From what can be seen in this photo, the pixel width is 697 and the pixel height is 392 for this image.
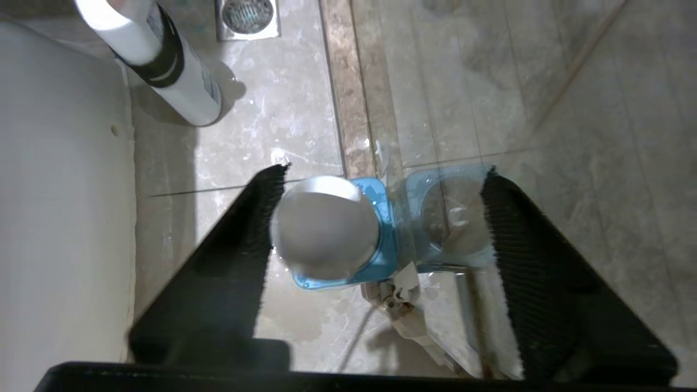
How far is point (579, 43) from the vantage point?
0.543 metres

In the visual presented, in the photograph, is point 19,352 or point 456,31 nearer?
point 19,352

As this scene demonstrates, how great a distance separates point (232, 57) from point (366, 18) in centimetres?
21.8

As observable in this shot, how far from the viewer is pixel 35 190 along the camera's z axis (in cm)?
35.0

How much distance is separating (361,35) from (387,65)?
0.060m

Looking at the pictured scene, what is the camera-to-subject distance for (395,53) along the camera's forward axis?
1.705 feet

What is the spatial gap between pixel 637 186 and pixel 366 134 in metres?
0.418

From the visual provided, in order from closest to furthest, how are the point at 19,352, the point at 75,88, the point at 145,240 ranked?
the point at 19,352, the point at 75,88, the point at 145,240

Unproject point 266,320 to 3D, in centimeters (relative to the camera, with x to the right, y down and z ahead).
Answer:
(-11.3, 17.6, 49.0)

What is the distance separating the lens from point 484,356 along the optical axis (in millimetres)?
463

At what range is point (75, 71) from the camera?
439mm

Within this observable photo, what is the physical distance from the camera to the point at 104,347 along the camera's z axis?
1.458 feet

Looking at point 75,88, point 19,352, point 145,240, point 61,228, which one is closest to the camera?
point 19,352

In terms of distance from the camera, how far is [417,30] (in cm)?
53.0

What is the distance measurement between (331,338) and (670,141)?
0.590 meters

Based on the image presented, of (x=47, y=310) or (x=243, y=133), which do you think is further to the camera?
(x=243, y=133)

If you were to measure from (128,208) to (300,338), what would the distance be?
1.000 feet

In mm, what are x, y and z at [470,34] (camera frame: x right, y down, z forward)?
(188, -245, 535)

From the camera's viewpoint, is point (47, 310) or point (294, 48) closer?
point (47, 310)

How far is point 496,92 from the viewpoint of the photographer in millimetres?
531

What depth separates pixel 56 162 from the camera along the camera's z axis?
15.06 inches

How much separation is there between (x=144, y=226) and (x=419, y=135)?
0.420 metres

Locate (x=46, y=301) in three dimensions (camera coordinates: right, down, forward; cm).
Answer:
(-30.7, 10.9, 35.7)
